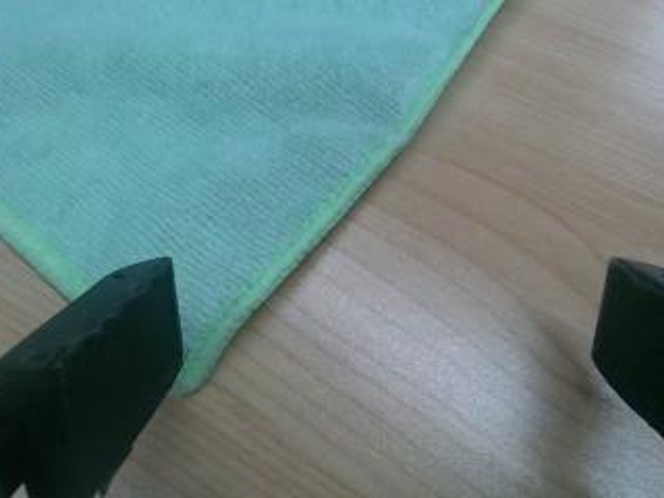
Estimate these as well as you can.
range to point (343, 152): 13.2 cm
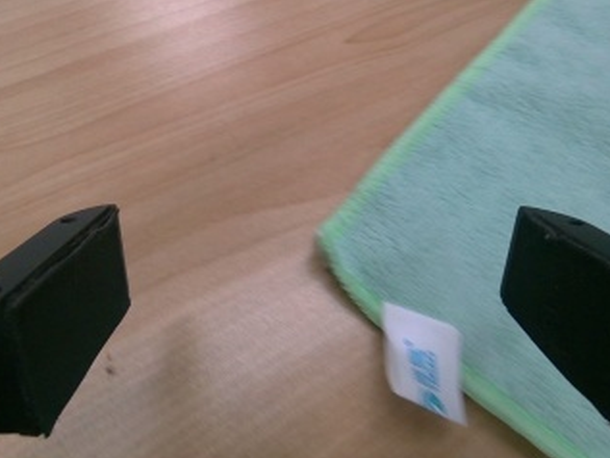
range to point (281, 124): 16.5 cm
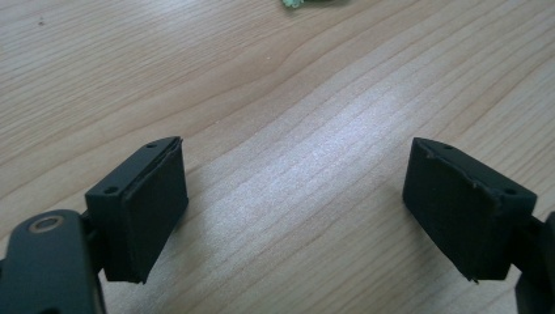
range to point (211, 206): 10.2 cm
